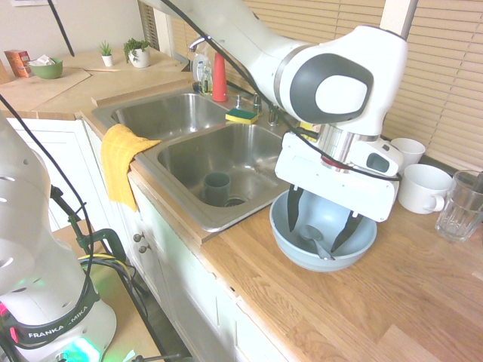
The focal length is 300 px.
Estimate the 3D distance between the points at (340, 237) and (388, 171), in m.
0.146
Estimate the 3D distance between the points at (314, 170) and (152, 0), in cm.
32.7
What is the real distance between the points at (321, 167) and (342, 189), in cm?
4.9
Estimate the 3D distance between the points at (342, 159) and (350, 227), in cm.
12.4
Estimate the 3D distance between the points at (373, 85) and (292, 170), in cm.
18.5
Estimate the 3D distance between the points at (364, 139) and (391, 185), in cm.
7.5
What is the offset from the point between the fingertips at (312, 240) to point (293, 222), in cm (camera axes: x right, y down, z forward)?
-3.5, -3.2, 0.1
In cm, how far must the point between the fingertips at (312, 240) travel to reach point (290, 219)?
5.5
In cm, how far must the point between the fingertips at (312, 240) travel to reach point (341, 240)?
6.2
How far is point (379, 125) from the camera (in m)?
0.414
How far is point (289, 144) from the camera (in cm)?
49.8
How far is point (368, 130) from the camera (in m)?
0.408
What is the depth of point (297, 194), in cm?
52.4
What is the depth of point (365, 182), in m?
0.444
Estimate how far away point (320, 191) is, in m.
0.489
